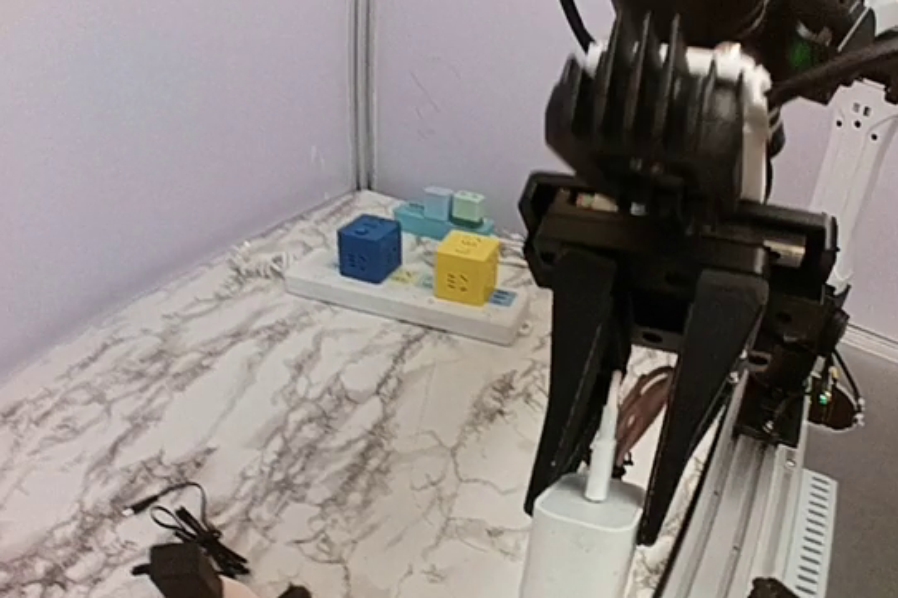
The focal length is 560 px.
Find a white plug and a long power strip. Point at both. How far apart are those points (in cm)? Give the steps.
White plug: pixel (575, 567), depth ≈ 13.5 cm
Long power strip: pixel (385, 290), depth ≈ 63.5 cm
Difference in the image plane ≈ 20.7 cm
Depth difference = 63.5 − 13.5 = 50.0 cm
Distance = √(difference in the image plane² + depth difference²) = √(20.7² + 50.0²) = 54.1 cm
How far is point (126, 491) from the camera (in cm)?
38.8
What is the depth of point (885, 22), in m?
0.269
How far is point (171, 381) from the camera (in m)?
0.510
